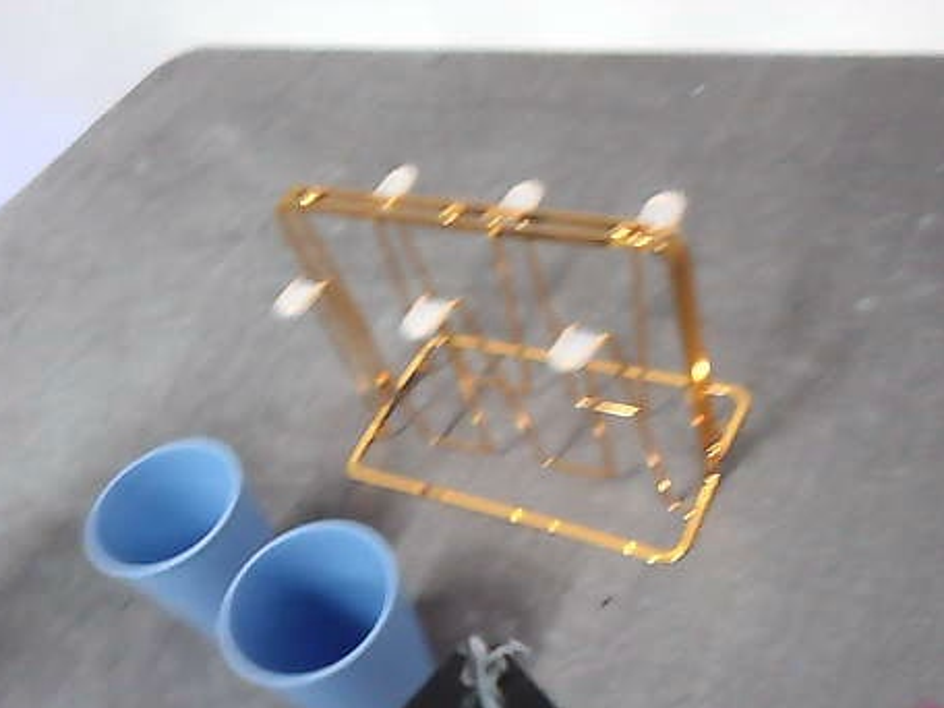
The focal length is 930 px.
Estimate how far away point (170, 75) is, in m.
1.009
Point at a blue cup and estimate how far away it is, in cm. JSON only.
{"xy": [317, 620], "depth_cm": 47.5}
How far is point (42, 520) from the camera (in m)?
0.645
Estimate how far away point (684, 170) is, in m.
0.688
